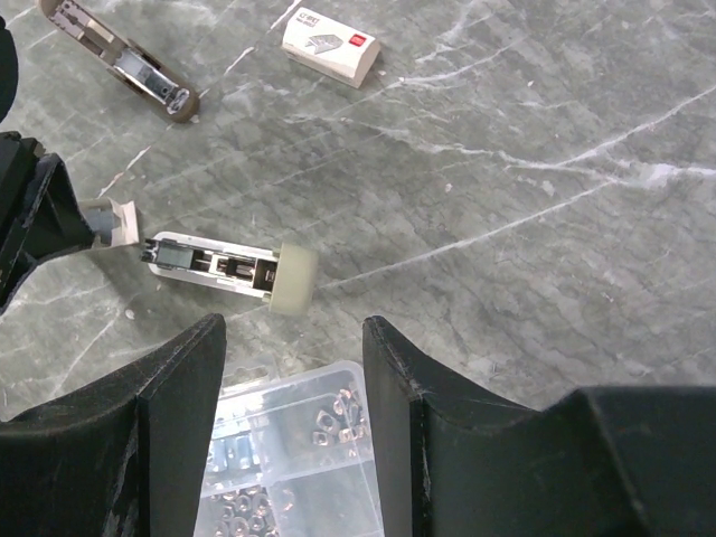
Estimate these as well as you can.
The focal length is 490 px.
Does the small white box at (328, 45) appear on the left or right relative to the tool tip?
right
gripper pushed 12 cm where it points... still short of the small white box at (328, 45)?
yes
